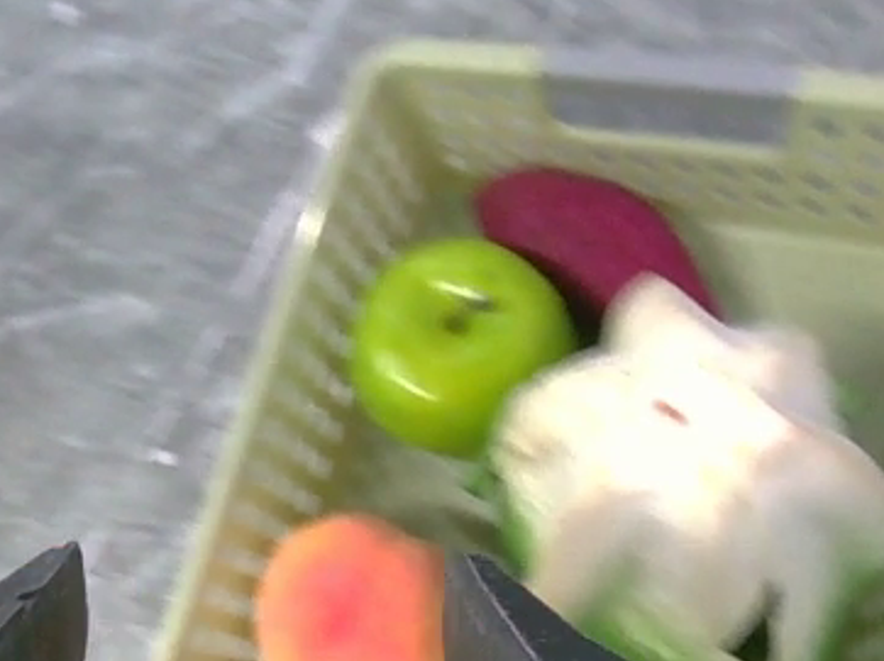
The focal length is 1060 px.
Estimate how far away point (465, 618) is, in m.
0.13
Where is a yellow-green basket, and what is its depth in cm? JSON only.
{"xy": [831, 179], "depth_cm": 35.4}
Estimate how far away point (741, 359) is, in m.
0.24
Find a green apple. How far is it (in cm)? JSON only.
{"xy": [465, 325], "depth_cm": 35.3}
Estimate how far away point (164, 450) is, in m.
0.46
